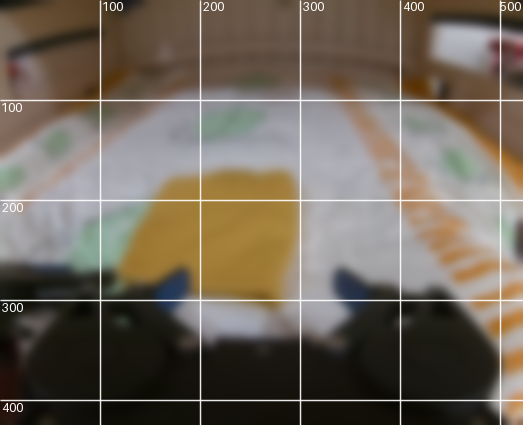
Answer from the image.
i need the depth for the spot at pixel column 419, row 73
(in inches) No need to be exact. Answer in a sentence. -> The camera sees the spot at pixel column 419, row 73 at a depth of 39 inches.
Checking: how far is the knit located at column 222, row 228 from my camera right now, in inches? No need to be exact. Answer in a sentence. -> Relative to the camera, the knit located at column 222, row 228 sits at a depth of 11 inches.
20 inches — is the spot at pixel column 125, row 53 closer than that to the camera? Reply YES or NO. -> NO
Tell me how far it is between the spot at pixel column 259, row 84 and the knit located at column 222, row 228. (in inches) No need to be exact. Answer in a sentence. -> In the real scene, the spot at pixel column 259, row 84 and the knit located at column 222, row 228 are separated by 38 inches, point to point.
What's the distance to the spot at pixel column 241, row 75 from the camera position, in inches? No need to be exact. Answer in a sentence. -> The z-distance from the camera to the spot at pixel column 241, row 75 is 45 inches.
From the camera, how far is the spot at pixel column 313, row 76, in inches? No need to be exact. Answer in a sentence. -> The estimated depth of the spot at pixel column 313, row 76 from the camera is 42 inches.
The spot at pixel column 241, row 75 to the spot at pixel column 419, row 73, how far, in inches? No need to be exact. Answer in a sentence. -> The distance separating the spot at pixel column 241, row 75 and the spot at pixel column 419, row 73 is roughly 40 inches.
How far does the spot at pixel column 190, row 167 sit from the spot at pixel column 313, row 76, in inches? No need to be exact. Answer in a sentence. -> Taking depth into account, the spot at pixel column 313, row 76 and the spot at pixel column 190, row 167 are 37 inches apart.
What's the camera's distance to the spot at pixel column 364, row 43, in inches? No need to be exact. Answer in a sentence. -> The camera is separated from the spot at pixel column 364, row 43 by 40 inches.
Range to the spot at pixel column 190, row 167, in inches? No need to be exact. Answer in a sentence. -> The depth of the spot at pixel column 190, row 167 is 19 inches.
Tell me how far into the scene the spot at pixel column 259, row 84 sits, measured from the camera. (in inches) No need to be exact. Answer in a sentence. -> The image puts the spot at pixel column 259, row 84 at a depth of 40 inches.
